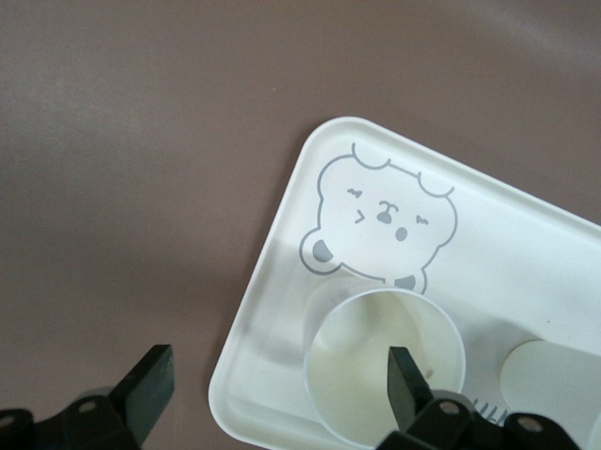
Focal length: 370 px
Query: If I'm the end effector, what's the offset to the tray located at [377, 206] from my fingertips, in mm? Leave out the unit. Use signs: + is right and up and forward.
Result: [60, 70, 88]
Query: Horizontally speaking, is the cup located at [358, 318] right of the tool tip?
Result: Yes
Query: After a 100 mm push forward along its pointing axis, is the end effector still shy of the cup located at [358, 318]?
Result: No
